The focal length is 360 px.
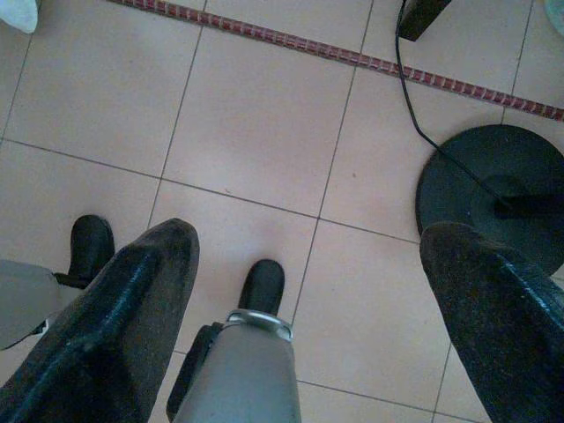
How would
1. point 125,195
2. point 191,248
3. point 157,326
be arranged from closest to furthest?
point 157,326 < point 191,248 < point 125,195

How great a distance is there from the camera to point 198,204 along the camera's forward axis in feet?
2.168

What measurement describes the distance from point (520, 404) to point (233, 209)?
2.025ft

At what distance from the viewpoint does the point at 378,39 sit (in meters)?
0.678

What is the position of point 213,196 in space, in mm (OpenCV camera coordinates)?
(-128, -20, 664)

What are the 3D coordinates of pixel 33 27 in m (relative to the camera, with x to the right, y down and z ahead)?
(-0.429, -0.310, 0.607)

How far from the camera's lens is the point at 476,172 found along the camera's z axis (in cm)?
66.5

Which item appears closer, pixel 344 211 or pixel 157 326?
pixel 157 326

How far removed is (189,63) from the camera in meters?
0.669

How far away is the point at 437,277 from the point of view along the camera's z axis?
9.3 cm

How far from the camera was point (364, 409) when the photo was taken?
677mm

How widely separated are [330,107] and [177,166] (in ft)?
1.027

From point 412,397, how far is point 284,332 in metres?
0.507

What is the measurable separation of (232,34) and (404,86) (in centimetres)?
34.4

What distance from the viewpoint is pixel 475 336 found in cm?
7.6

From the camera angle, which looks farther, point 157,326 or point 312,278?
point 312,278

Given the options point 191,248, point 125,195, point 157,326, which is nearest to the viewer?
point 157,326

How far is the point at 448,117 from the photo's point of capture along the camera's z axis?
687 millimetres

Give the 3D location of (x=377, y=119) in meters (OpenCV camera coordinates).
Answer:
(0.184, -0.168, 0.674)

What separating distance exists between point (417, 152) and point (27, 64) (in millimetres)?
759

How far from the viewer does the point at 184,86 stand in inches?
26.27

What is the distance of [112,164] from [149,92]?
154 millimetres
